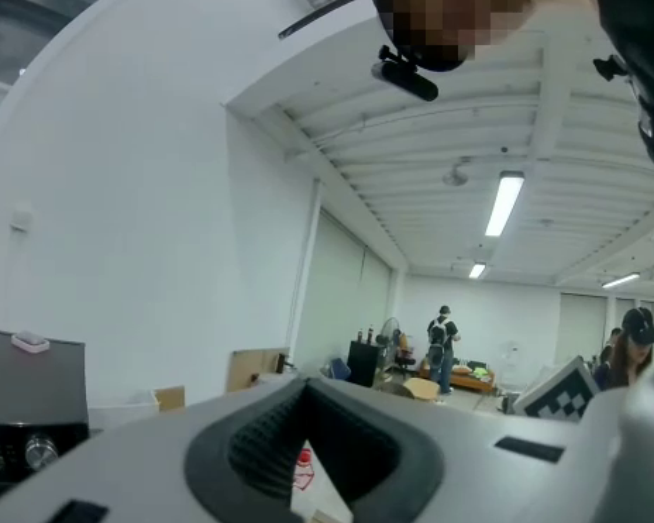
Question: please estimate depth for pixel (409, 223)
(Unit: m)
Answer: 3.110 meters

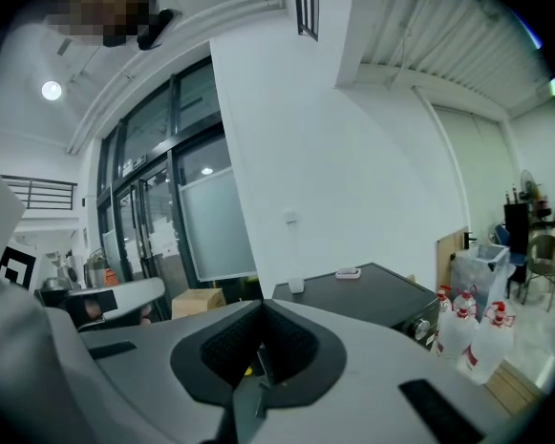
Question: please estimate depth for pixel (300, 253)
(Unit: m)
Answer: 1.083 meters

